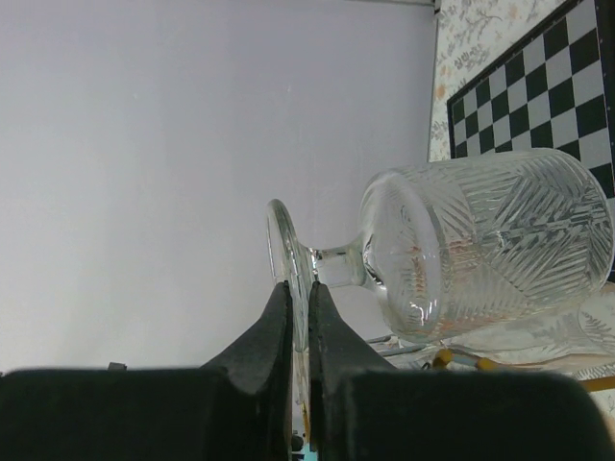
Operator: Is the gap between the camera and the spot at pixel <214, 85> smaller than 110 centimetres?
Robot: Yes.
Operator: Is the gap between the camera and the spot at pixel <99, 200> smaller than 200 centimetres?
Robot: Yes.
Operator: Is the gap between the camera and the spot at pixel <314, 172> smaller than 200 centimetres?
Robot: Yes.
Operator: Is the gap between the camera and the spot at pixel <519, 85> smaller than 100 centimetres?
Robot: Yes.
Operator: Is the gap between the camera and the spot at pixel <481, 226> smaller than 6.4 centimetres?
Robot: No.
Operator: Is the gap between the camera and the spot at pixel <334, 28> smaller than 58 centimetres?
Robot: No.
